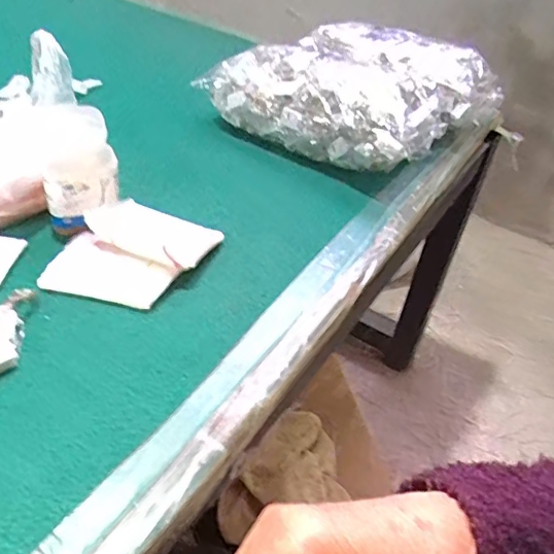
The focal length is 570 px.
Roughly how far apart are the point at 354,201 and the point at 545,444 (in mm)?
804

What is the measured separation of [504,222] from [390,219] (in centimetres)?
125.1

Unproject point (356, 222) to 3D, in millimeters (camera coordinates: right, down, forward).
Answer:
(85, -58, 614)

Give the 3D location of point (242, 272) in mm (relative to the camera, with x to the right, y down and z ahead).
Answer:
(-32, -4, 525)

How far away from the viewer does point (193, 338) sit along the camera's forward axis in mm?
456

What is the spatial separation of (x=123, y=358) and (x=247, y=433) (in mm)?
109

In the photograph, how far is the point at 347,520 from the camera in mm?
220

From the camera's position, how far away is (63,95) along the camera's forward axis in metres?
0.591

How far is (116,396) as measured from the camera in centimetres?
40.4

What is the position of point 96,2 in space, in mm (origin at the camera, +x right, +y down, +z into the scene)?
(-353, -536, 1119)

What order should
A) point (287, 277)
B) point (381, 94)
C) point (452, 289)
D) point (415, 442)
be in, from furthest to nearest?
point (452, 289) → point (415, 442) → point (381, 94) → point (287, 277)

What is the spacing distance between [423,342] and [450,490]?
3.665 feet

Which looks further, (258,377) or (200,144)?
(200,144)

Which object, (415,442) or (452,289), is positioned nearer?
(415,442)

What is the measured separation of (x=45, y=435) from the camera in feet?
1.231

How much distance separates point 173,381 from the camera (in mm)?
421

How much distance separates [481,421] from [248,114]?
2.700ft

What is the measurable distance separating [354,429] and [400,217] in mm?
423

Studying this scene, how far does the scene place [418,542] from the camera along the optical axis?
0.220 m

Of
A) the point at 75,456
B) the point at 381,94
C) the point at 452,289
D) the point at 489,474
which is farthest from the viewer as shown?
the point at 452,289

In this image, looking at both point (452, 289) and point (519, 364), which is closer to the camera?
point (519, 364)

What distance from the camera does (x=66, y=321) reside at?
0.451m

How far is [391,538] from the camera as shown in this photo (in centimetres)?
21.8
